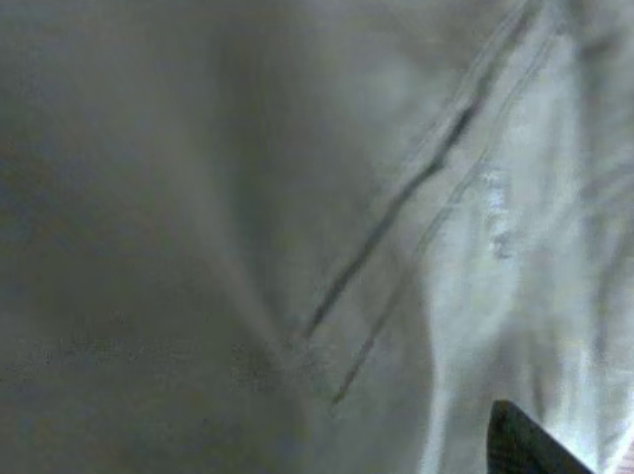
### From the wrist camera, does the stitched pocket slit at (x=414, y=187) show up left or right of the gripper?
From what I can see, right.

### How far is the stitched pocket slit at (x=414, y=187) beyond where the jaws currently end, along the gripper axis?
Roughly 11.8 cm.

